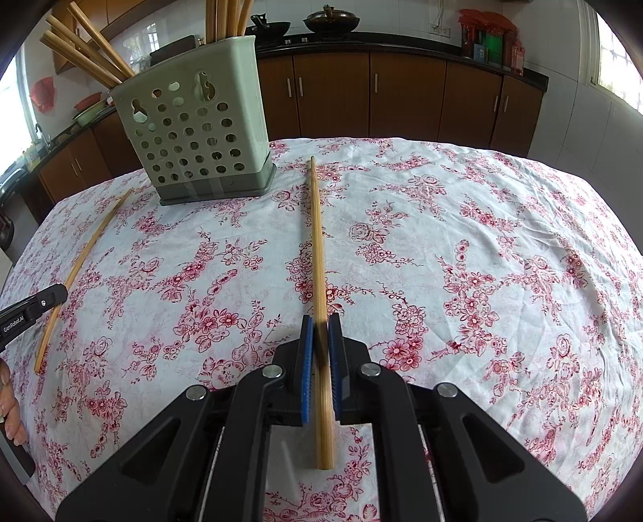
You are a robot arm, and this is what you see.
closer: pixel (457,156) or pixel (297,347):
pixel (297,347)
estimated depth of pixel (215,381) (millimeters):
111
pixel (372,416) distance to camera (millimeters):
62
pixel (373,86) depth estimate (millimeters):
1006
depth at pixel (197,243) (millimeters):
181
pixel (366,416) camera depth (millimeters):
62
